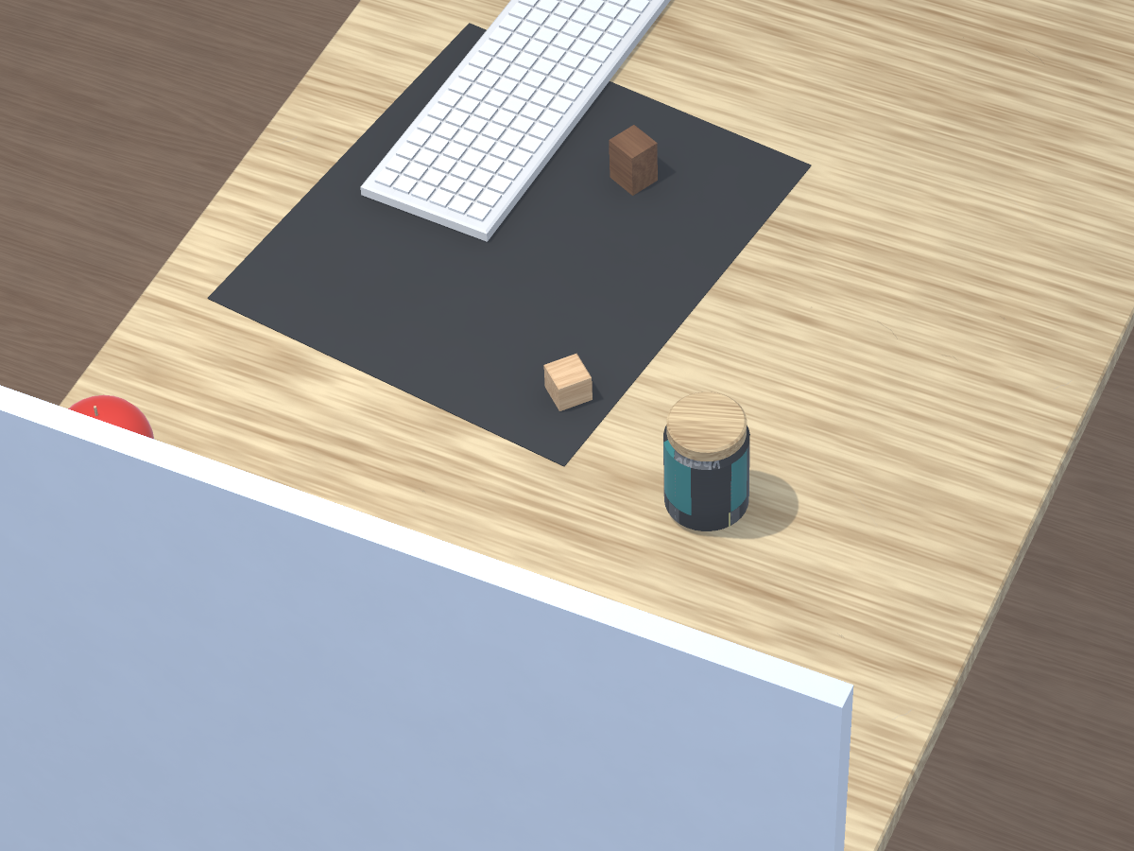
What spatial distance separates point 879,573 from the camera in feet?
8.570

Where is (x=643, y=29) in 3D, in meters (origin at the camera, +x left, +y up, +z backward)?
(-0.071, 0.370, -3.025)

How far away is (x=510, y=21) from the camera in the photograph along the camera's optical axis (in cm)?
302.9

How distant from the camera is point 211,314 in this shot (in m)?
2.822

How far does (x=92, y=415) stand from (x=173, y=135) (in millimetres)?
1330

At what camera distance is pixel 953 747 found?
130.18 inches

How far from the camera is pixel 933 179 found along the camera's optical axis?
290.1 cm

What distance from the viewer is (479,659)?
88.74 inches

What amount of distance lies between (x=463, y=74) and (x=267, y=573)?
2.688 ft

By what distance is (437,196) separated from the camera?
9.455 feet

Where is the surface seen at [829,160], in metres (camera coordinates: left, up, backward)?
(-0.237, 0.239, -2.921)

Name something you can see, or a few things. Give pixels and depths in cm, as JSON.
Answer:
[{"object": "block", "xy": [633, 160], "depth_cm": 286.6}, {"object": "cube", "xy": [568, 382], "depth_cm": 271.5}]

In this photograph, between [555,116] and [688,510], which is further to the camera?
[555,116]

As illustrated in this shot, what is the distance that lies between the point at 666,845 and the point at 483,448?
50.1 cm

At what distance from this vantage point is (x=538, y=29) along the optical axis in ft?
9.918

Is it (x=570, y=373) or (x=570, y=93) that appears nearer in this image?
(x=570, y=373)

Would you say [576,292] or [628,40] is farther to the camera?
[628,40]

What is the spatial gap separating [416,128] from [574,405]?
1.174ft
